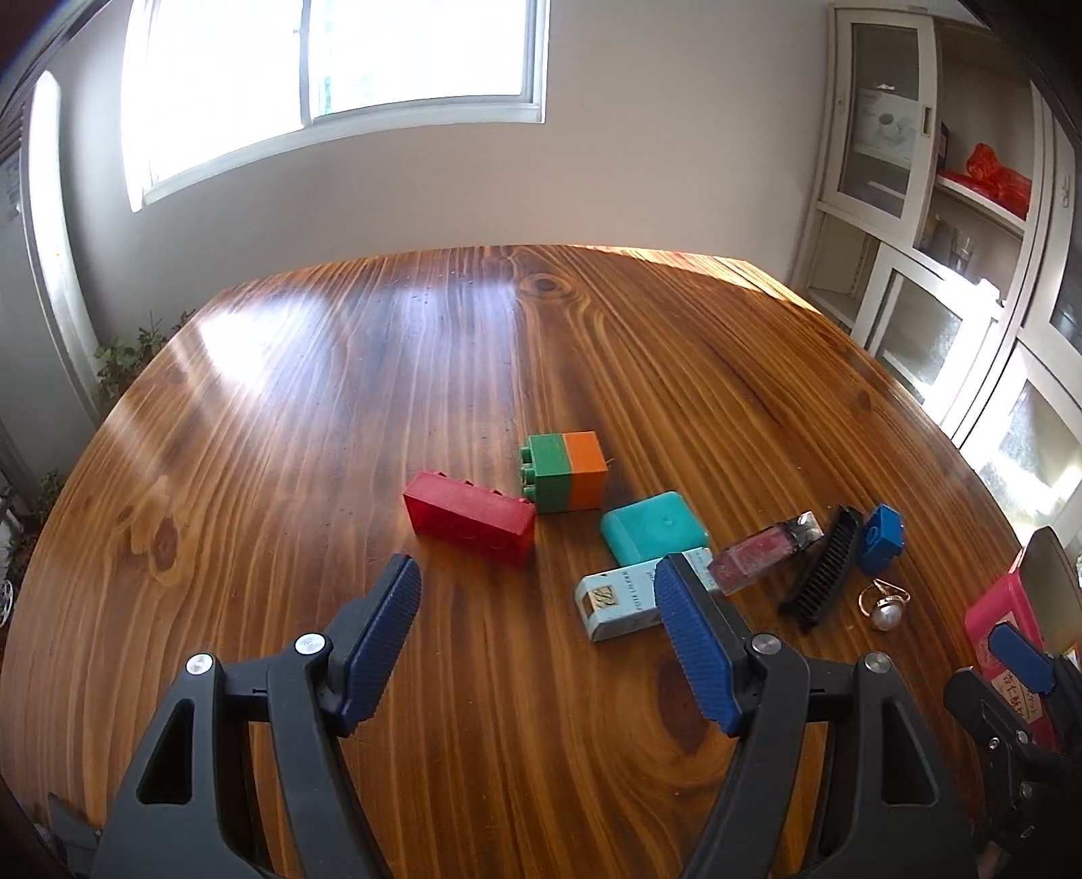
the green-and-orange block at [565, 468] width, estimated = 4.4 cm
